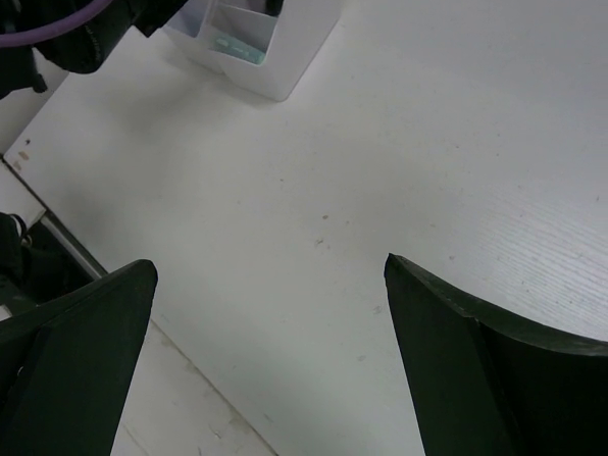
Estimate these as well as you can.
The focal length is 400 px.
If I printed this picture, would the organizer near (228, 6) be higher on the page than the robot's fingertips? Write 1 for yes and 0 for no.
1.
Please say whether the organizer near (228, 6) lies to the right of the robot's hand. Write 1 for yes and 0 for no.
0
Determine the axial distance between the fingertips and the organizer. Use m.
0.39 metres.
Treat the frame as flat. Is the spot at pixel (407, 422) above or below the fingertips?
Below.
